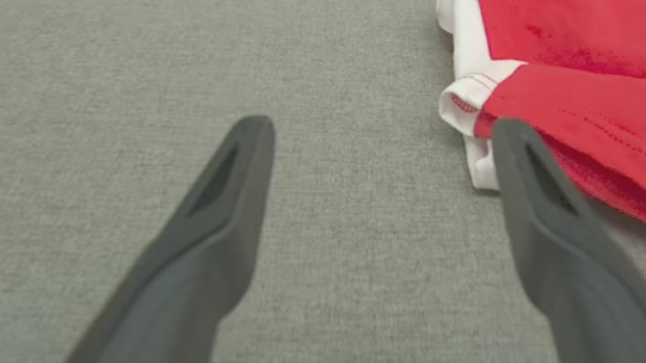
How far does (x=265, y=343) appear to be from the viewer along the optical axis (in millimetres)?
174

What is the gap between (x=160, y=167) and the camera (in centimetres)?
22.2

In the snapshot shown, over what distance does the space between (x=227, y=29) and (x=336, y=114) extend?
0.305 ft

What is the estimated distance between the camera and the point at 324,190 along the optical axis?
0.213 meters

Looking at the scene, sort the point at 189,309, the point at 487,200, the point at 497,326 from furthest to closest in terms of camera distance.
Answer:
1. the point at 487,200
2. the point at 497,326
3. the point at 189,309

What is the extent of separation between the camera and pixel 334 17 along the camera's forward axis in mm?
308

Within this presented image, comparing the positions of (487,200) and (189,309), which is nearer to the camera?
(189,309)

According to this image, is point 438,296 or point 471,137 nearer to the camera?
point 438,296

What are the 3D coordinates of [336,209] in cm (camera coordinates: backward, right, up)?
(-20.6, 0.5, -0.9)

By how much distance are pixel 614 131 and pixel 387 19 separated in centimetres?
15.3

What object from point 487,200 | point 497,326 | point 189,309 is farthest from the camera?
point 487,200

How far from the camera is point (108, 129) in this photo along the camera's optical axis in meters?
0.238

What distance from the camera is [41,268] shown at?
19.4cm

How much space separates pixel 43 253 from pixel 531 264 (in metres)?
0.162

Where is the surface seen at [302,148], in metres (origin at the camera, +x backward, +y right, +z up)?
(-0.228, -0.007, 0.013)

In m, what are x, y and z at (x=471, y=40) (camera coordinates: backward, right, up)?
(-0.239, 0.063, 0.060)

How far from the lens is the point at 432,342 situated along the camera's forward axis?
6.76 inches

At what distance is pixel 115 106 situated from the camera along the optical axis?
0.248 metres

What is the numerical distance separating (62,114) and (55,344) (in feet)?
0.340

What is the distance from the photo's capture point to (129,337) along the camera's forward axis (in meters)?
0.071

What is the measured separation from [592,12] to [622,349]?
20.1 cm

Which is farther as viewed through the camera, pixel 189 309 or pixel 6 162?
pixel 6 162

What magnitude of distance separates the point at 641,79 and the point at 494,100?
0.195 ft
